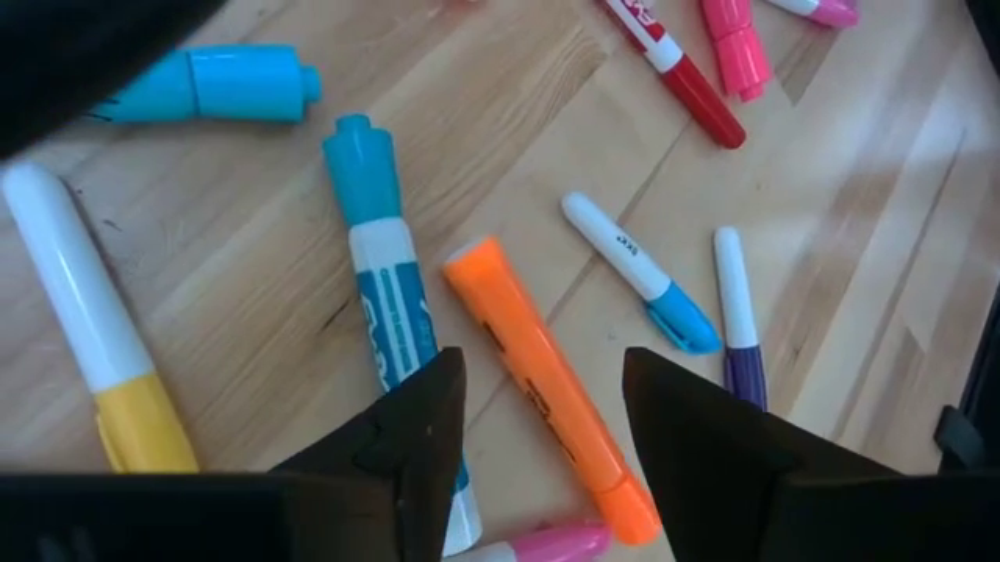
(1) Would nudging the camera rightward bring the light blue marker located at (224, 80) closer to the middle of the view?
Solution: No
(2) In 'from the camera, the light blue marker located at (224, 80) is on the ___ of the orange marker located at (480, 273)', which option is correct, right or left?
Solution: Left
(3) On which side should I place a label so it stays clear of the light-blue-capped marker located at (672, 309), right or left?
Solution: Left
(4) After the light-blue-capped marker located at (672, 309) and the orange marker located at (480, 273) trade places, the light-blue-capped marker located at (672, 309) ends up on which side of where it started in the image, right or left?
Solution: Left
(5) To touch the light blue marker located at (224, 80), would the camera have to travel farther than the light-blue-capped marker located at (672, 309) is from it?
Solution: No
